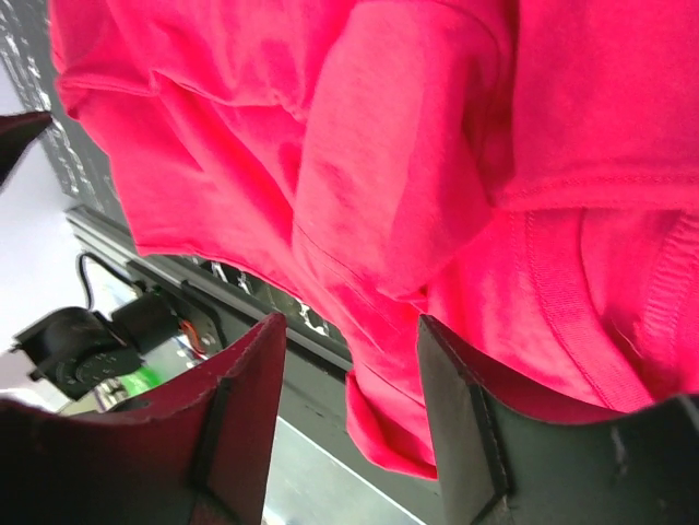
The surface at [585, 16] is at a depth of 11.9 cm.
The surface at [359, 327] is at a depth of 23.4 cm.
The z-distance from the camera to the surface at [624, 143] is 12.7 cm.
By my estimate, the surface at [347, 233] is 21.9 cm from the camera.
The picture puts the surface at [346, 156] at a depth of 19.3 cm.
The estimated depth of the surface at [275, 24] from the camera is 20.7 cm.
